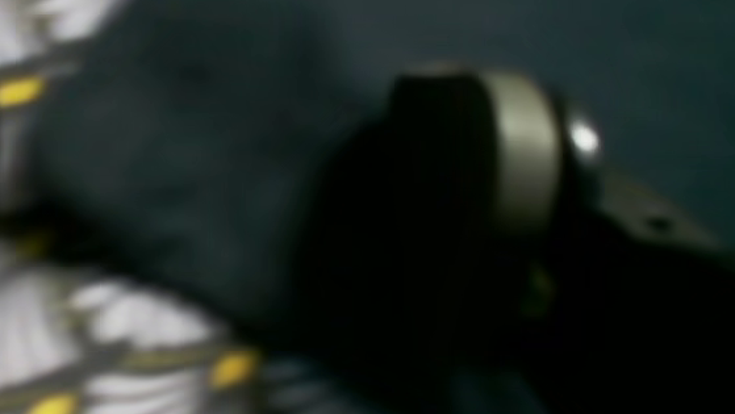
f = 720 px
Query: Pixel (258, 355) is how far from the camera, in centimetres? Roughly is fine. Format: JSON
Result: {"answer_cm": 11}
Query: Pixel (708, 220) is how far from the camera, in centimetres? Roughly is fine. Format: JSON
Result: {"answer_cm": 15}
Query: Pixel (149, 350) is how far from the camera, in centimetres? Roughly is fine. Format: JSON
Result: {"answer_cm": 11}
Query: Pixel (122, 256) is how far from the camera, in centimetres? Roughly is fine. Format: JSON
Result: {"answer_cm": 11}
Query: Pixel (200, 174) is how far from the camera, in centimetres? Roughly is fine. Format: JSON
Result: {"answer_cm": 12}
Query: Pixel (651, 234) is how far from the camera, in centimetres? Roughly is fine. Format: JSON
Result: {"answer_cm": 8}
